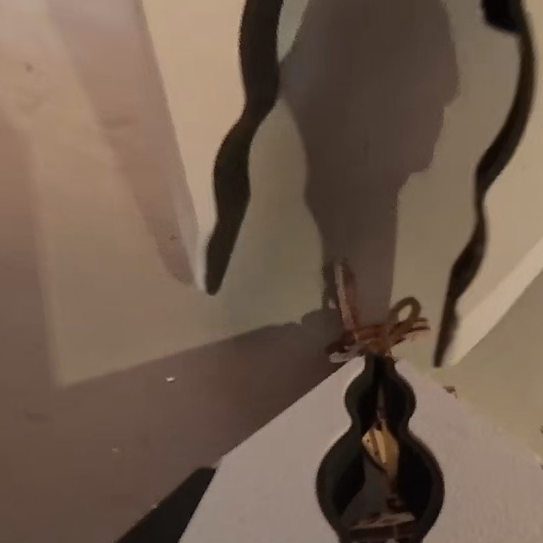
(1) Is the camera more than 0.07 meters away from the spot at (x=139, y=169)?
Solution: yes
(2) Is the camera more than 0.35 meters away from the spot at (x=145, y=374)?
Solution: no
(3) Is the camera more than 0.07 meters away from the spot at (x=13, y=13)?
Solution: yes
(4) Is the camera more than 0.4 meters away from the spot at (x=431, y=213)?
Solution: no
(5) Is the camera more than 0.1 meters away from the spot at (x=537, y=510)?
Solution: no
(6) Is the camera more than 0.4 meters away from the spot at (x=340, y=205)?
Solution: no
